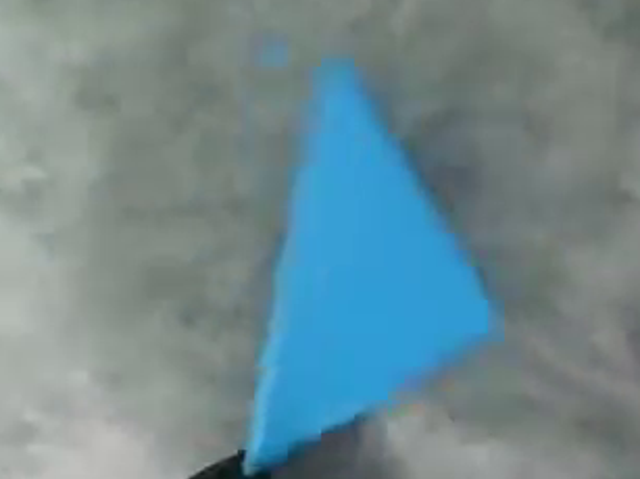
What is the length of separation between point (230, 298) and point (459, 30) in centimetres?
3.9

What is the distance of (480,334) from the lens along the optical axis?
10.4cm

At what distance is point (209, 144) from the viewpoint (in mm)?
105

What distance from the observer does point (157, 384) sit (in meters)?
0.114

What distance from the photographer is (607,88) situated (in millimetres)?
99

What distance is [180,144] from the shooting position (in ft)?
0.345

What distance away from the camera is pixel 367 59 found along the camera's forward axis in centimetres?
10.1

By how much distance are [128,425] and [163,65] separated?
1.74 inches

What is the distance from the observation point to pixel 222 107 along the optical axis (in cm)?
10.4

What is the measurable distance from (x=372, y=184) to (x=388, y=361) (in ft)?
0.064

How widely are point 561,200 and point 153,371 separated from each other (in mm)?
51

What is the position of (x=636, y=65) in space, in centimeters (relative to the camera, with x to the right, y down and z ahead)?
(3.2, -1.7, 9.8)

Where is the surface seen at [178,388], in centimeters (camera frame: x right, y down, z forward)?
(-1.7, 1.8, 11.4)

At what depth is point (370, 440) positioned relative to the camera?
0.371 ft

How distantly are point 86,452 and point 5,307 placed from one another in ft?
0.069

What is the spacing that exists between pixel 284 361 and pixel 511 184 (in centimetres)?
3.1

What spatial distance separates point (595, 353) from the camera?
0.351ft

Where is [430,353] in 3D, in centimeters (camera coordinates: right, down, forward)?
(1.2, 1.2, 10.3)
